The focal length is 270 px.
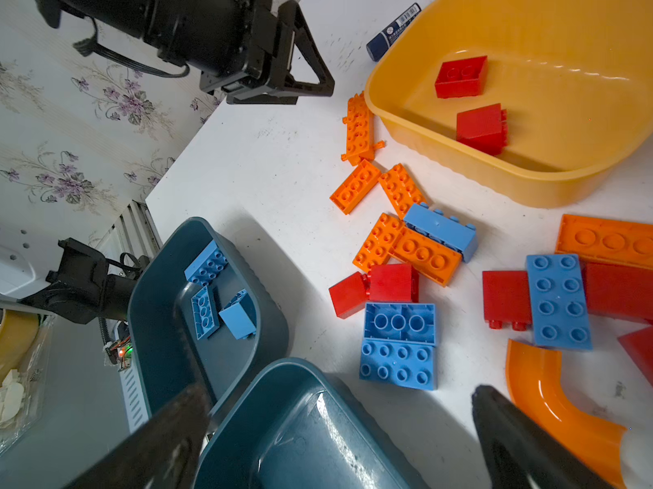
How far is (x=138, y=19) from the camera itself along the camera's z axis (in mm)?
187

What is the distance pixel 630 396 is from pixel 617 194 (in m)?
0.140

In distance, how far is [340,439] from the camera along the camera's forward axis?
0.248 metres

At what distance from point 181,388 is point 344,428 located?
0.688ft

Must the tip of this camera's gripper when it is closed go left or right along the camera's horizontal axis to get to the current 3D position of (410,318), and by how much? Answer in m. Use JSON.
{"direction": "right", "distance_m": 0.071}

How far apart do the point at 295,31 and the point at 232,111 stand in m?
0.423

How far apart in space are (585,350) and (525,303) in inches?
1.67

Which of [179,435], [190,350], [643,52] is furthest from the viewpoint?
[190,350]

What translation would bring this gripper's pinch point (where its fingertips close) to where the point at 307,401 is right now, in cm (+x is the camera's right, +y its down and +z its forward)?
(-2.0, 9.6, 18.0)

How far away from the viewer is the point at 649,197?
0.200 metres

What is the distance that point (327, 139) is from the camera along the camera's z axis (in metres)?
0.407

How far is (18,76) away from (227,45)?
0.553 meters

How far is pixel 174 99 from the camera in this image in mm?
641

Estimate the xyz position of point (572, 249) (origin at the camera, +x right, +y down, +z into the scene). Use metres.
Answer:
(0.190, 0.004, 0.204)

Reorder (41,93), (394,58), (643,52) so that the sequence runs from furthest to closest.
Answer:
(41,93), (394,58), (643,52)

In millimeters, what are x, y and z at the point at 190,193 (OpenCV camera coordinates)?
(-267, -95, 555)

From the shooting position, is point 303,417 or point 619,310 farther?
point 303,417

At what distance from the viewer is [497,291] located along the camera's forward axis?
0.216 meters

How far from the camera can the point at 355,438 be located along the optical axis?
242 mm

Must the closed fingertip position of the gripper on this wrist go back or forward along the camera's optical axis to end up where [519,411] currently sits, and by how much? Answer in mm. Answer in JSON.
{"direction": "back", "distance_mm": 20}

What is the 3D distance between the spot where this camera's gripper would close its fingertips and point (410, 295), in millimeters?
157

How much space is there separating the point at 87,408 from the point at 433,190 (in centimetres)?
61.4

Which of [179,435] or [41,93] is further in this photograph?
[41,93]

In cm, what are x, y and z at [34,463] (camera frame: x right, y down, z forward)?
(-48.9, 34.4, 48.5)

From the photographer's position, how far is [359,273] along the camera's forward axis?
0.941 feet

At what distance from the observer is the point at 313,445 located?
0.258m

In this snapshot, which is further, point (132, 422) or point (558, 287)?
point (132, 422)
